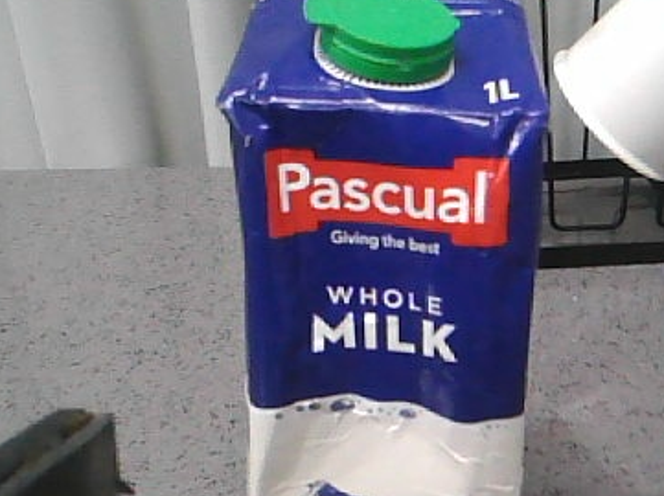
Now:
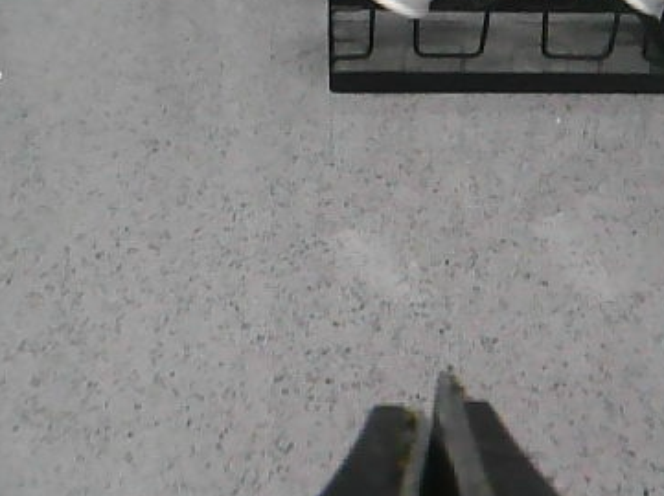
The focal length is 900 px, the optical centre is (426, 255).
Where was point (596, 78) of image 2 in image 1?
[611, 249]
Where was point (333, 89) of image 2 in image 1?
hidden
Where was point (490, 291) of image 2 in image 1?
out of view
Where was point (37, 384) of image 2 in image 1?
out of view
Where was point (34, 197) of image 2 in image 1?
[3, 427]
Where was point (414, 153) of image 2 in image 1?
hidden
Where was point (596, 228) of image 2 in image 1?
[628, 425]
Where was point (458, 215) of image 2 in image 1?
hidden
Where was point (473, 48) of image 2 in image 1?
hidden
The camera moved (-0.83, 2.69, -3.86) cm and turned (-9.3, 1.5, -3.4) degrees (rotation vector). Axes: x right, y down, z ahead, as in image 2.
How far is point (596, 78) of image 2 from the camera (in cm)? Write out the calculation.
Match in image 1: (611, 249)
Lens distortion: small
With the camera's turn undone = (611, 249) rotated by (9.3, -1.5, 3.4) degrees = (593, 112)
Disparity in y = 112 - 78 = 34 px
Pixels from centre = 112 - 255 = -143 px
Depth = (focal length * move down - pixels from centre * move ahead) / disparity = (900 * 2.69 - (-143) * (-3.86)) / 34 = (2421 - 551.98) / 34 = 1869.02 / 34 = 55.0 cm
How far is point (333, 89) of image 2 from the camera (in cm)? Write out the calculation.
Match in image 1: hidden, so can't triangulate
Depth: about 54.0 cm
